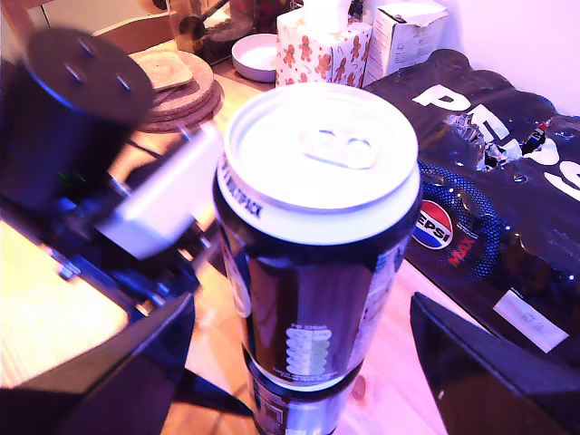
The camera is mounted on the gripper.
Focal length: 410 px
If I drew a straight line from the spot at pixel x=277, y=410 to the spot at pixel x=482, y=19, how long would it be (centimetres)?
59.6 centimetres
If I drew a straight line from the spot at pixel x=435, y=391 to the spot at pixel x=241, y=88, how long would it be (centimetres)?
69.4 centimetres
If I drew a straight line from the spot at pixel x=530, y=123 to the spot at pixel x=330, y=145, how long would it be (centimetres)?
47.6 centimetres
